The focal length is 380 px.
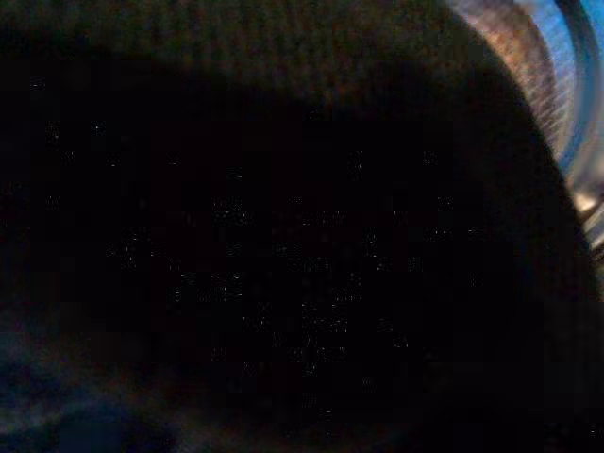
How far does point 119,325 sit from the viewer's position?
75 mm

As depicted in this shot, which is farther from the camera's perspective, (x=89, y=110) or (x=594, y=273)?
(x=594, y=273)

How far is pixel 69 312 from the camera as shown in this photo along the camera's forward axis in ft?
0.201

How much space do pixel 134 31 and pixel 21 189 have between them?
31mm

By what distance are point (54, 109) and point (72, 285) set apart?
2.6 cm

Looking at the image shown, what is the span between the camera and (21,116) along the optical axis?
0.133 ft

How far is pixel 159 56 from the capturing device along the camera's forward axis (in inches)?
2.65

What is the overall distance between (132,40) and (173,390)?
0.202 feet

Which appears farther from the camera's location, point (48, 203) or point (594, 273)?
point (594, 273)

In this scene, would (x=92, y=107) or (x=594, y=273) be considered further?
(x=594, y=273)

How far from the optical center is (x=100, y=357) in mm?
65

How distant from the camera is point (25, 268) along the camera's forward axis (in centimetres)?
4.2

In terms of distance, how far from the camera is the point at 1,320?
4.2cm

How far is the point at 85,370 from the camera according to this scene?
0.189 feet

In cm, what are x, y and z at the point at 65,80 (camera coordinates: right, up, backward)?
(-2.7, 1.6, -4.3)

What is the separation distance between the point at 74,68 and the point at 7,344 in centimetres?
3.2

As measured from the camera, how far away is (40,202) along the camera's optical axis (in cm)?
4.2

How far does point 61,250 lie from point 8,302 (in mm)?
12

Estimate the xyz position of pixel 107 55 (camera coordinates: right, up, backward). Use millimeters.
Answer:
(-24, 21, -47)

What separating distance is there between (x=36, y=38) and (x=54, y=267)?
0.028 meters

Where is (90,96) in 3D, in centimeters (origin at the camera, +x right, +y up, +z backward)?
(-2.5, 1.5, -4.6)
